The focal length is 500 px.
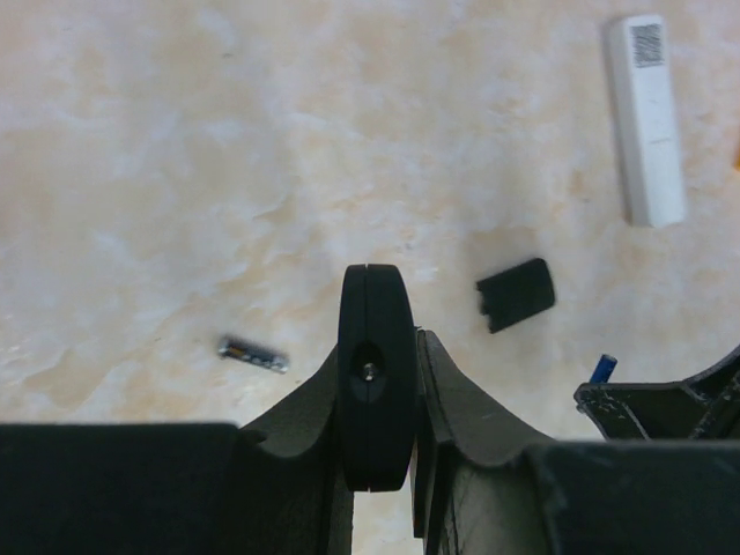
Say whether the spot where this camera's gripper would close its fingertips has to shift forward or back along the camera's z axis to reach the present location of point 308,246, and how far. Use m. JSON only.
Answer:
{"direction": "forward", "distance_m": 0.161}

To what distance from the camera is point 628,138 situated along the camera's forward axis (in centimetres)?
35.9

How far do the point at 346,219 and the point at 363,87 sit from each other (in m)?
0.082

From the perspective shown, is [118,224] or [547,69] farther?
[547,69]

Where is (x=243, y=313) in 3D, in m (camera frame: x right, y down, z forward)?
(-0.075, 0.022, 0.302)

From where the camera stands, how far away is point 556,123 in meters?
0.351

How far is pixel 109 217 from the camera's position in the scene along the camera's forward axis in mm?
278

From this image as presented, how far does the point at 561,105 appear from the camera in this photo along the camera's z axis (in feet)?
1.152

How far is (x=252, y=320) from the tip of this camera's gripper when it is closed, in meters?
0.174

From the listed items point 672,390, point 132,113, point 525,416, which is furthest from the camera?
point 525,416

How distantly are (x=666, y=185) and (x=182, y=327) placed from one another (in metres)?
0.348

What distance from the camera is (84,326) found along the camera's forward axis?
0.279 m

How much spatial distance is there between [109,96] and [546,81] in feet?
0.910

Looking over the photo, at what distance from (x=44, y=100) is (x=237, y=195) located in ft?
0.350

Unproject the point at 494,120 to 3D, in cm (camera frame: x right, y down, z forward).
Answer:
(8.5, -10.7, 33.7)

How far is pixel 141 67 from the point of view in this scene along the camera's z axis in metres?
0.275

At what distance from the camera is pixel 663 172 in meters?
0.356

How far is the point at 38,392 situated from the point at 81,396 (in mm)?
21

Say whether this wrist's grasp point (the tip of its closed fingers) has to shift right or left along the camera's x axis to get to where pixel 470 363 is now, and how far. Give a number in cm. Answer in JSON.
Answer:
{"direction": "right", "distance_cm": 6.4}

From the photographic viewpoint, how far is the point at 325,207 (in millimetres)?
311

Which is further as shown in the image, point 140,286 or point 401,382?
point 140,286

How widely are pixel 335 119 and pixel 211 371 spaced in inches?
6.68

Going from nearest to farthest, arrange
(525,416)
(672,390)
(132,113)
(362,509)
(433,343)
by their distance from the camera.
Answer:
(433,343) < (672,390) < (132,113) < (362,509) < (525,416)

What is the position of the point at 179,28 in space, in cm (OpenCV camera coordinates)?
(-10.5, -13.8, 27.9)

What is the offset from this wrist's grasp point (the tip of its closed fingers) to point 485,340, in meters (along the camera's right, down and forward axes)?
(0.075, 0.025, 0.202)

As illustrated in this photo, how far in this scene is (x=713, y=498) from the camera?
0.032m

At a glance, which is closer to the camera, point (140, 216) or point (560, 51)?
point (140, 216)
